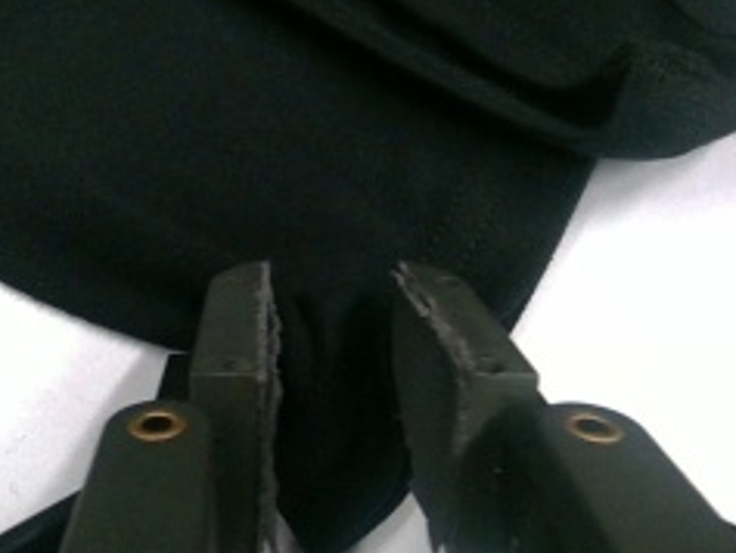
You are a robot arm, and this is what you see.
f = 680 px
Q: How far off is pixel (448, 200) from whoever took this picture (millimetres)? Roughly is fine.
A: 129 mm
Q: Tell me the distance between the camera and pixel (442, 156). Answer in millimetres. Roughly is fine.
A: 132 mm
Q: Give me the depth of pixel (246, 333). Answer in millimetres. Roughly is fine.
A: 78 mm
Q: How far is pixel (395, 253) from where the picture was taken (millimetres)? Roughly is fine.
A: 109 mm
